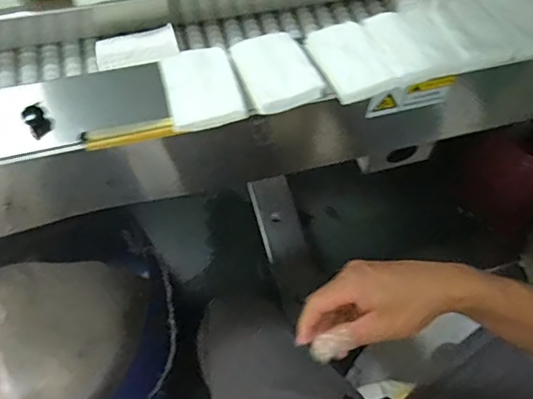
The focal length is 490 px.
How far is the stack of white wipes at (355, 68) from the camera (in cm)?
55.9
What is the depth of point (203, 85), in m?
0.515
